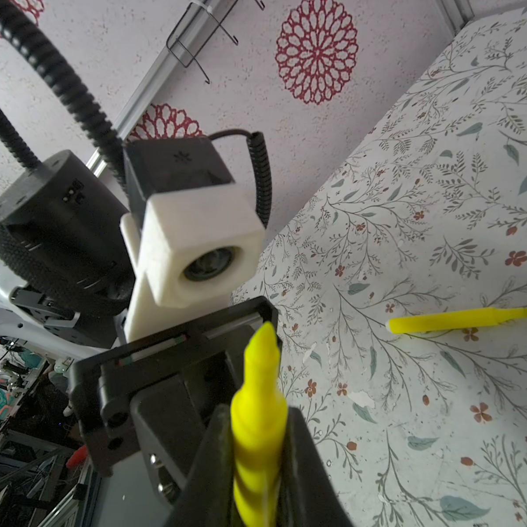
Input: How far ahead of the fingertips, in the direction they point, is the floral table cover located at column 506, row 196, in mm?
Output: 248
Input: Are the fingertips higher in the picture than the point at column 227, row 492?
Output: yes
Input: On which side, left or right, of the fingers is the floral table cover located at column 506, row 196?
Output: right
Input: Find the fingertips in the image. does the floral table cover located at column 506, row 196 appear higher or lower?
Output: higher
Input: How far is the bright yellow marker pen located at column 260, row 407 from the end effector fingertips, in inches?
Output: 1.3
